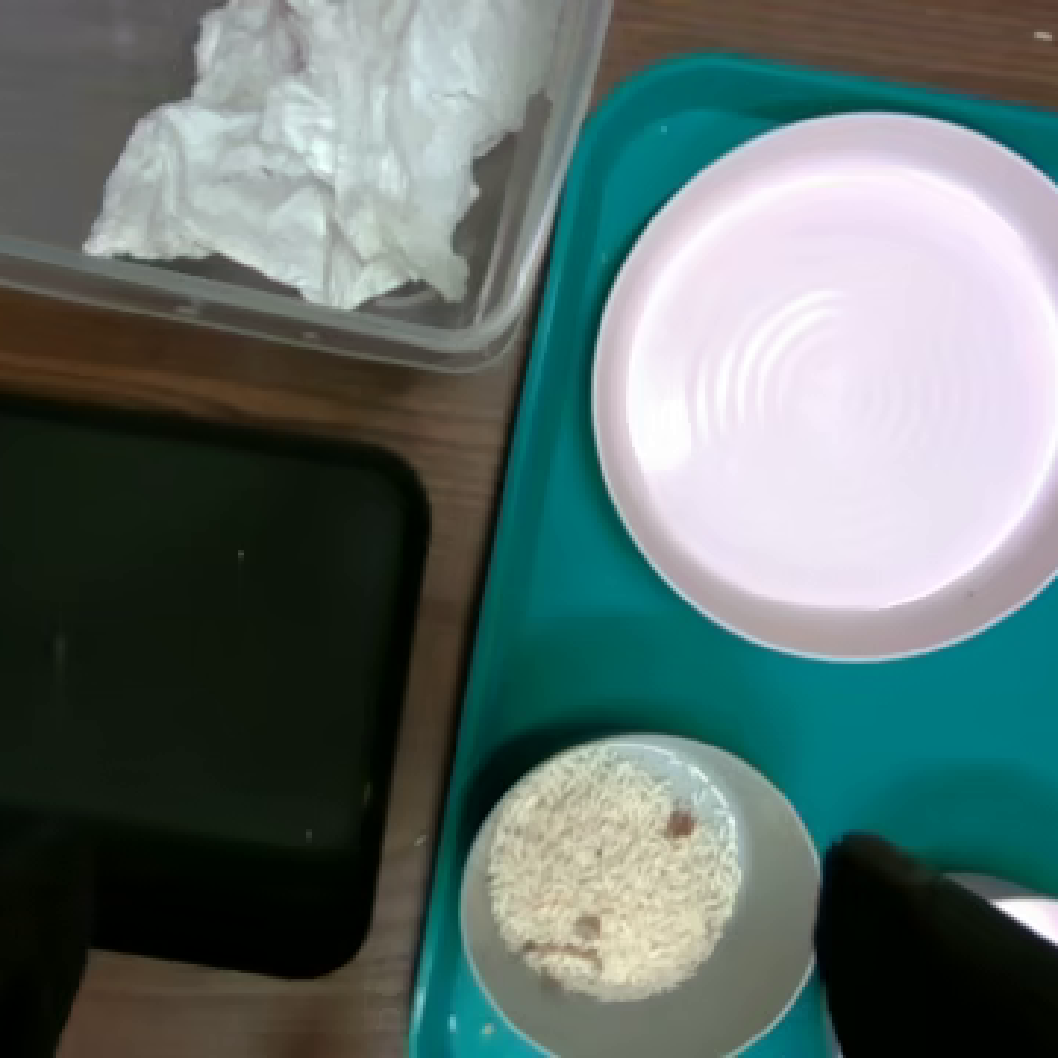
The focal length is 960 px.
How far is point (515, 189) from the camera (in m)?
0.327
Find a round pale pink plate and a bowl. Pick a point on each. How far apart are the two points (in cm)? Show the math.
Round pale pink plate: at (862, 365), depth ≈ 33.8 cm
Bowl: at (721, 1012), depth ≈ 33.1 cm
Offset in the image plane ≈ 23.2 cm
Depth offset = 33.8 - 33.1 = 0.7 cm
Distance = √(offset in the image plane² + depth offset²) = √(23.2² + 0.7²) = 23.2 cm
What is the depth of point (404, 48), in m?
0.287
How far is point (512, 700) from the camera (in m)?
0.354
